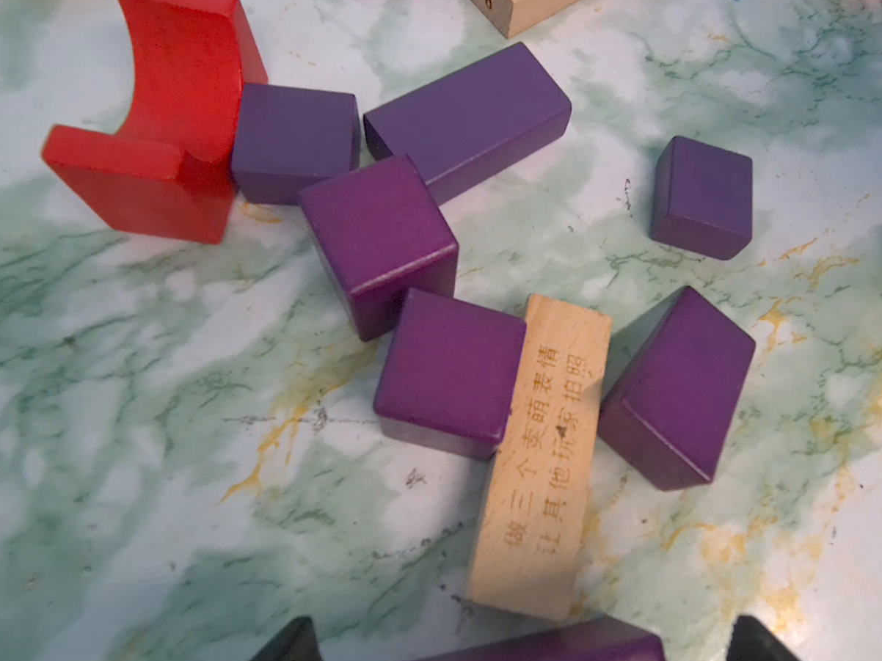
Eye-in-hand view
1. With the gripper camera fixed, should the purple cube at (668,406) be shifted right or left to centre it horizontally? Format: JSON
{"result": "left"}
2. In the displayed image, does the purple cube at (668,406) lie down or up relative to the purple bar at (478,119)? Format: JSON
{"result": "down"}
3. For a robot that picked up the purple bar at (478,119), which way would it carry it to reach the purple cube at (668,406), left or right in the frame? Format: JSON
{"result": "right"}
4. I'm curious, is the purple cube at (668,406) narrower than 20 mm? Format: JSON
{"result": false}
